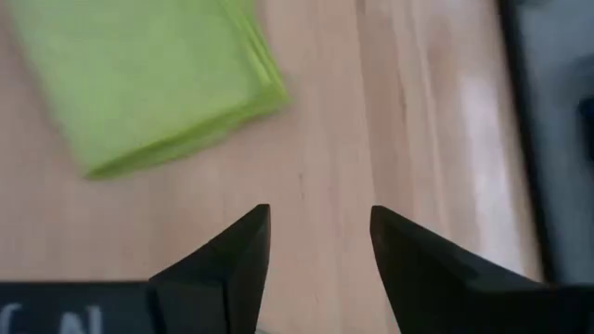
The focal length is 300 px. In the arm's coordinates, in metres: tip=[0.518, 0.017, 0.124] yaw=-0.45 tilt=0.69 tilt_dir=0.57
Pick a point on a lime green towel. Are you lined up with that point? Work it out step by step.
Lime green towel: pixel (158, 72)
Going straight down, the gripper lands at: (242, 224)
Offset right in the picture ~ -0.067 m
Offset up in the picture ~ 0.106 m
Picture right, in the arm's axes = (cos(yaw), sin(yaw)) = (cos(-0.45), sin(-0.45)) = (0.900, -0.435)
Picture up, in the arm's axes = (-sin(yaw), cos(yaw)) = (0.435, 0.900)
Move = offset right * picture right + offset up * picture up = -0.067 * (0.900, -0.435) + 0.106 * (0.435, 0.900) = (-0.014, 0.125) m
Goal = tip + move = (0.518, 0.017) + (-0.014, 0.125) = (0.504, 0.142) m
Length of the move = sqrt((-0.014)**2 + 0.125**2) = 0.126 m
Lined up (within 0.02 m)? 0.126 >= 0.02, so no
